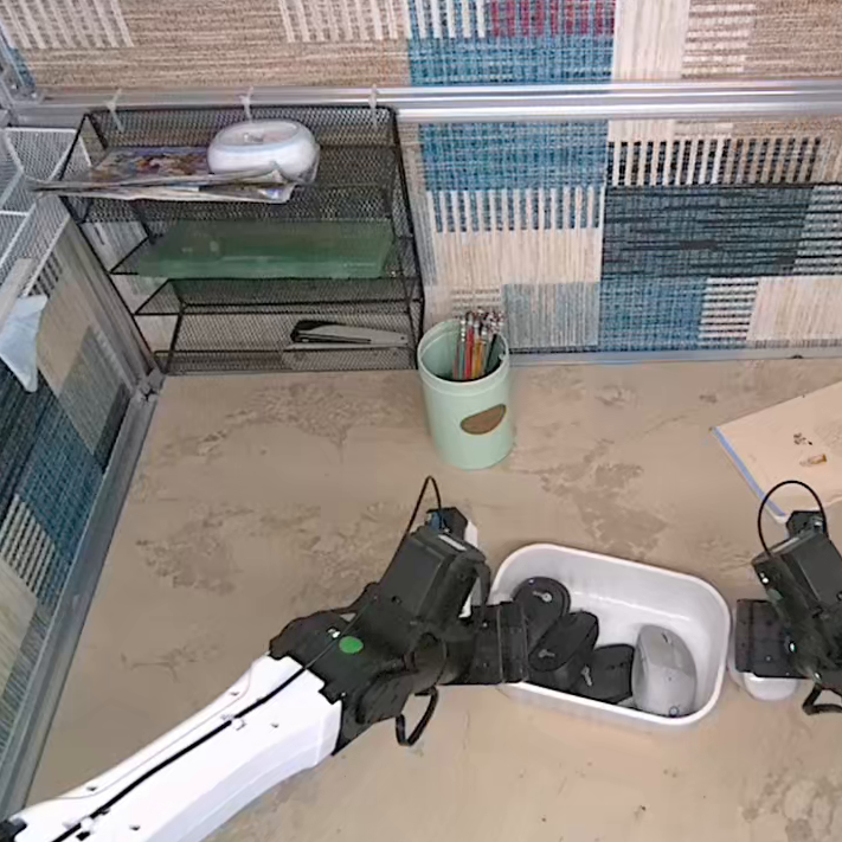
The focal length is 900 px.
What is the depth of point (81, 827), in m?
0.442
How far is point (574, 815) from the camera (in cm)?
85.7
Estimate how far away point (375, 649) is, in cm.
60.0
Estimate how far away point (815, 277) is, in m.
1.189
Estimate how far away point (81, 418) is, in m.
1.124
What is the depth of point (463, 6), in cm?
89.1
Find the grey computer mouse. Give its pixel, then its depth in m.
(664, 674), 0.889 m
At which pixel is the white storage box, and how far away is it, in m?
(624, 595), 0.973 m
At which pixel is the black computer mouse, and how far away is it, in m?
(605, 675), 0.913 m
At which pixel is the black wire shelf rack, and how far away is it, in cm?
(258, 238), 109.6 cm
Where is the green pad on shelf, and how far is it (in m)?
(178, 249), 1.007 m
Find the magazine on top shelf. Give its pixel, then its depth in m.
(130, 172), 0.929 m
